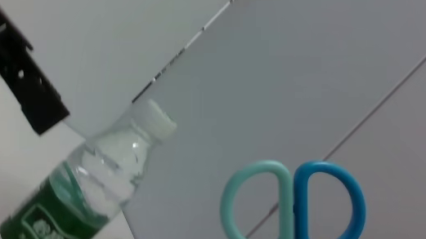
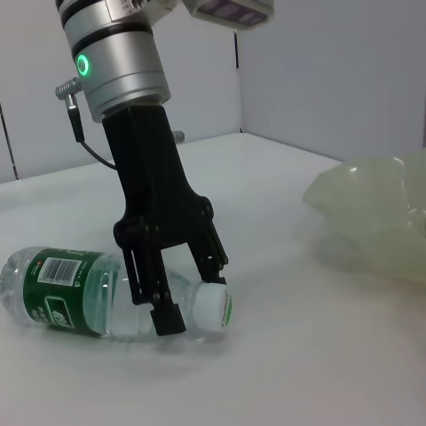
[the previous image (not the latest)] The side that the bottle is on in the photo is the left.
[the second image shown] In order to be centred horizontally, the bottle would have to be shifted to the right.
